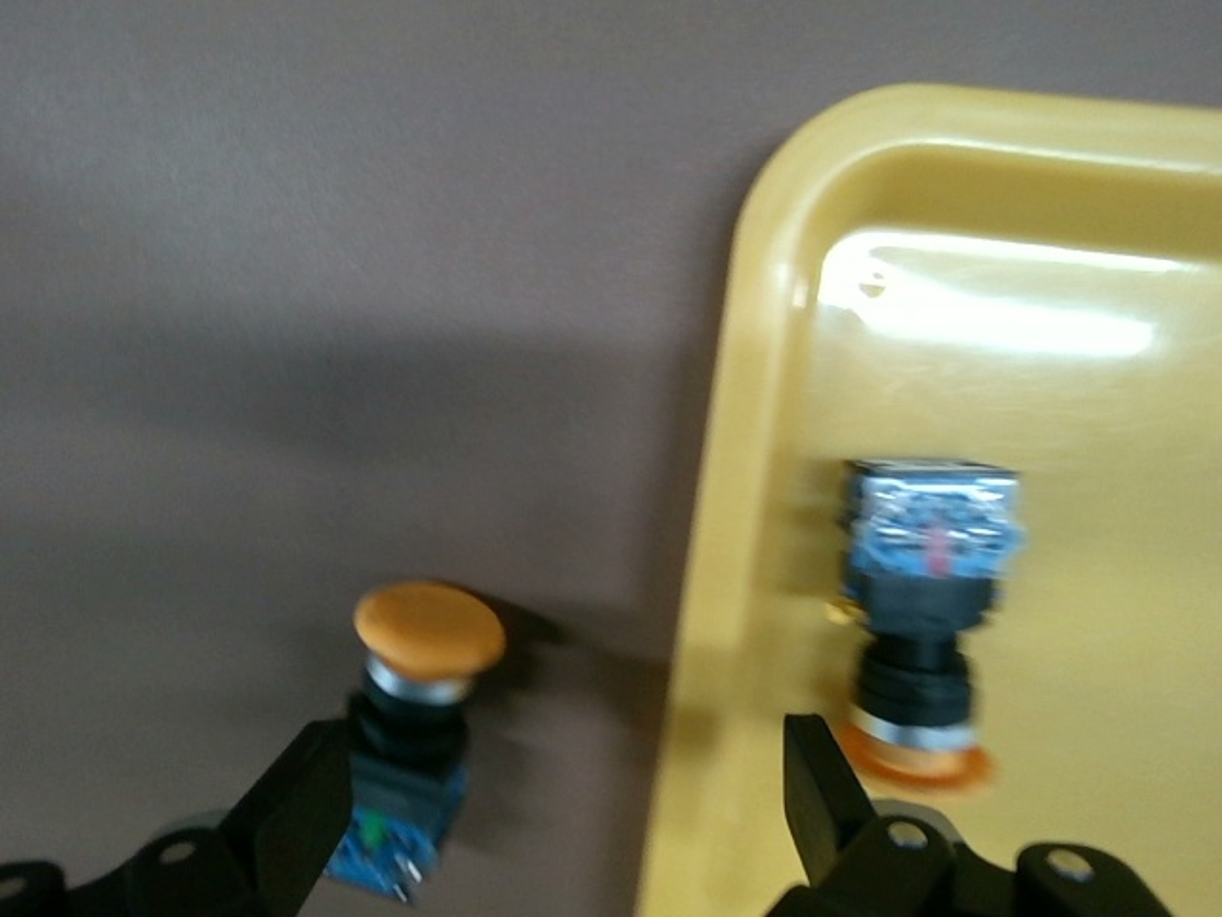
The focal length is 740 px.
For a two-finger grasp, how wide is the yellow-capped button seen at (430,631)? 37 mm
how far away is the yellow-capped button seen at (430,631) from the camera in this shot 191 mm
